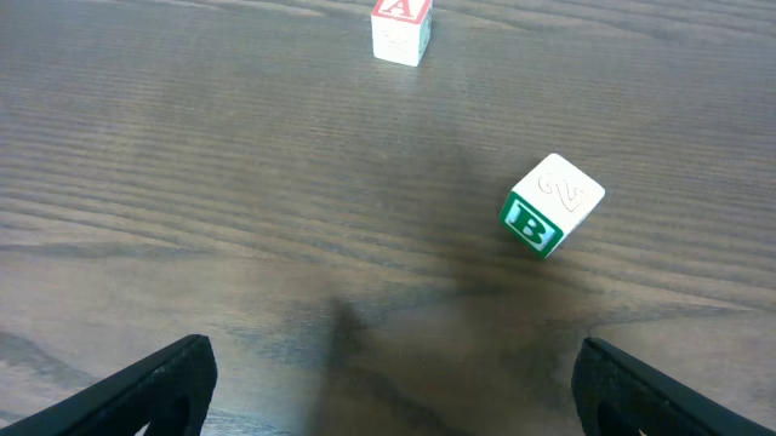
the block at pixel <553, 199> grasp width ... 4.2 centimetres
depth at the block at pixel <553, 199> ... 17.1 centimetres
